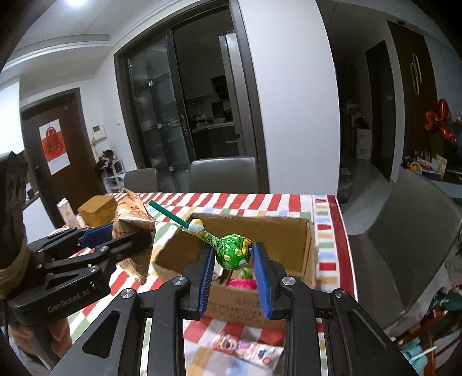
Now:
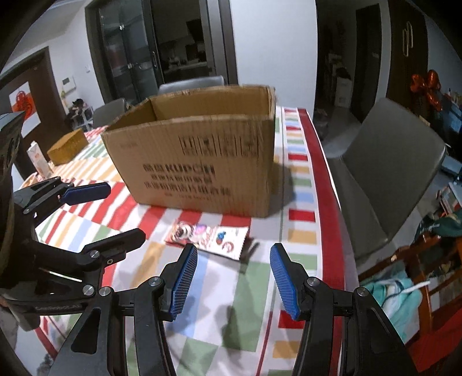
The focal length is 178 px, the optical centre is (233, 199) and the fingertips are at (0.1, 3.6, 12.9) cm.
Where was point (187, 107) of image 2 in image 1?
[230, 231]
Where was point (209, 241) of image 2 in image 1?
[252, 355]
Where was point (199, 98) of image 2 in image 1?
[242, 223]
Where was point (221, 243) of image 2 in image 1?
[261, 358]
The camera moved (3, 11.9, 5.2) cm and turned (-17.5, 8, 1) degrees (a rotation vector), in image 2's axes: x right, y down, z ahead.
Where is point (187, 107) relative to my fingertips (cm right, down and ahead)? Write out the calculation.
In image 1: (230, 231)
Lens distortion: too large to triangulate
Depth by eye ≈ 28.3 cm
Right of the camera ≈ -8.2 cm
Down from the camera ≈ -16.4 cm
From the fingertips = (right, down, depth) − fingertips = (-8.2, -16.4, 28.3) − (0.1, 3.6, 12.9) = (-8.3, -20.0, 15.4) cm
Would the fingertips close on that exact spot? no
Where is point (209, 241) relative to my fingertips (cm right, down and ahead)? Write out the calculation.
In image 1: (252, 355)
Lens distortion: too large to triangulate
Depth by eye ≈ 20.9 cm
Right of the camera = (x − centre x) × depth ÷ focal length = (209 − 233) × 20.9 ÷ 178 = -2.8 cm
Down from the camera = (y − centre y) × depth ÷ focal length = (241 − 199) × 20.9 ÷ 178 = 4.9 cm
From the fingertips = (right, down, depth) − fingertips = (-2.8, 4.9, 20.9) − (0.1, 3.6, 12.9) = (-2.9, 1.3, 8.0) cm
Would the fingertips close on that exact spot? no
